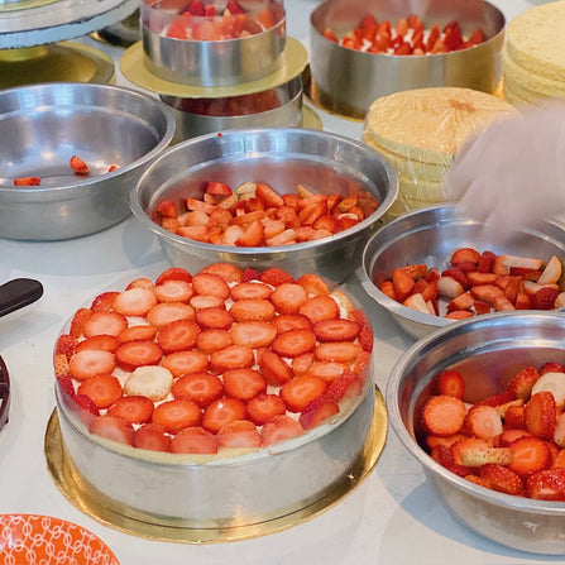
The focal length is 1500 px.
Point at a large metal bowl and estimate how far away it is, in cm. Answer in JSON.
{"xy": [277, 172], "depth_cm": 145.9}
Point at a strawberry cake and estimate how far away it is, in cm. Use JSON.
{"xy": [215, 394], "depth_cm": 108.1}
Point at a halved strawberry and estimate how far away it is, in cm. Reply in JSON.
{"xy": [199, 388], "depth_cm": 108.0}
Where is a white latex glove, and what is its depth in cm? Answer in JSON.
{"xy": [531, 168], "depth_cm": 112.2}
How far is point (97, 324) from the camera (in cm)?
115.2
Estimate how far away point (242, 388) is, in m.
1.08
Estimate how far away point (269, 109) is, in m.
1.58
